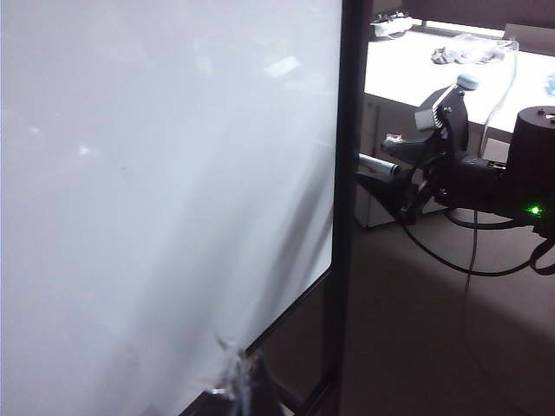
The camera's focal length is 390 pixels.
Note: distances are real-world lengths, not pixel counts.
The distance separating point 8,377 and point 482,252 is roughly 1662 millimetres.
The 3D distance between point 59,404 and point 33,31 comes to 270 millimetres.
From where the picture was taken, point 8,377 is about 268 millimetres away.
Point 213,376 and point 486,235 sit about 1541 millimetres from each other.
